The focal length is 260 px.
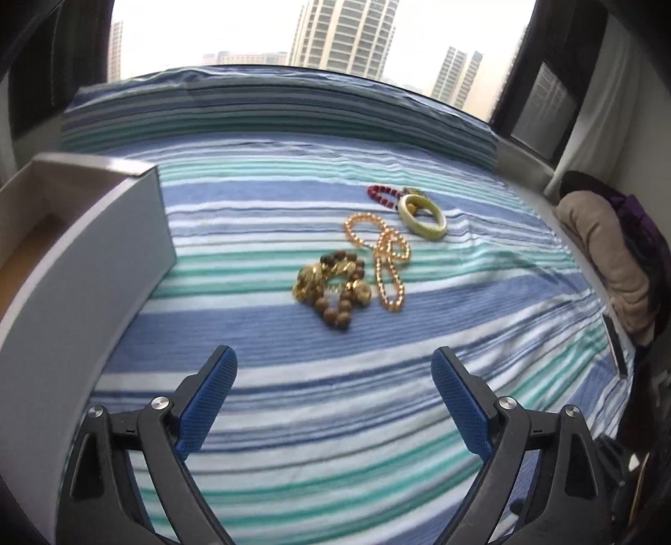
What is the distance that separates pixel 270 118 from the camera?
43.6 centimetres

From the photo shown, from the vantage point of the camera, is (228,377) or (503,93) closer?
(228,377)

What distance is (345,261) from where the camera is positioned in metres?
0.245

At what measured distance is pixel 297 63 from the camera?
49.7 centimetres

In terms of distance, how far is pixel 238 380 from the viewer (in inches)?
6.36

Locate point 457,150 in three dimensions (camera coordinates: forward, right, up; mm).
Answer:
(585, 338, 344)

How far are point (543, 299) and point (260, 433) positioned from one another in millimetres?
408

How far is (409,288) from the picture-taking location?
0.255 metres

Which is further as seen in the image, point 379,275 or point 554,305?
point 554,305

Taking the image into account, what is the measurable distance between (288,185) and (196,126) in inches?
11.09

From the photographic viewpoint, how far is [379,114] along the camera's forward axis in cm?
49.0

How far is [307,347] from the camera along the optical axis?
19.1cm

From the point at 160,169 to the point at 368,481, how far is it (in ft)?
1.470

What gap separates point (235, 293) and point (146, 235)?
0.090 meters

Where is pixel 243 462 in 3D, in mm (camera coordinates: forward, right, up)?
(126, -57, -117)

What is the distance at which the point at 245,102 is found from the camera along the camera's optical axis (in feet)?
1.314

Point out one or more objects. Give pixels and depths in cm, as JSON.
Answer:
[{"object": "bed cover", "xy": [336, 402], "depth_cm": 16.8}]

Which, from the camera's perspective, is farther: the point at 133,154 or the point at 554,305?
the point at 133,154
